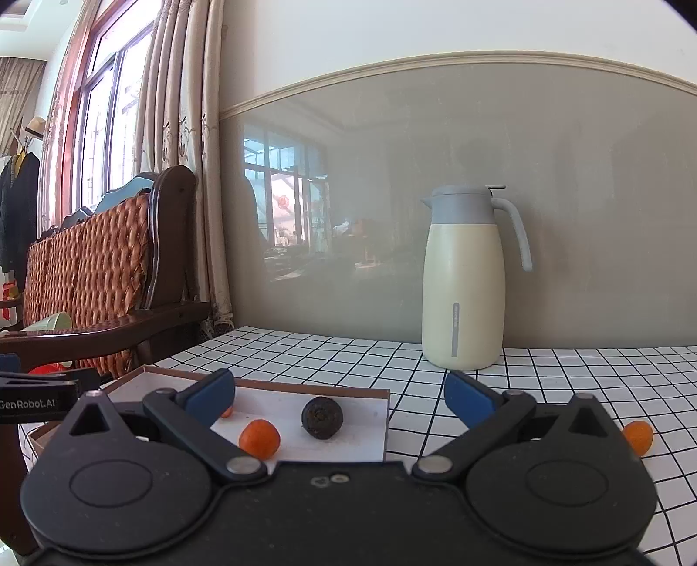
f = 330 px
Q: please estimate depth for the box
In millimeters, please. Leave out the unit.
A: 349
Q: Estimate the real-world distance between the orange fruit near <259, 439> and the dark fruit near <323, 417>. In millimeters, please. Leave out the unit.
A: 71
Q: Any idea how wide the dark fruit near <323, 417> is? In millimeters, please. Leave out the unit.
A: 43
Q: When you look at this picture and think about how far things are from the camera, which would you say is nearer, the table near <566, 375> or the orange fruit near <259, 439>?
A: orange fruit
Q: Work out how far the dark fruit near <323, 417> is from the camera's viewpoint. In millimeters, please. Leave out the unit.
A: 313
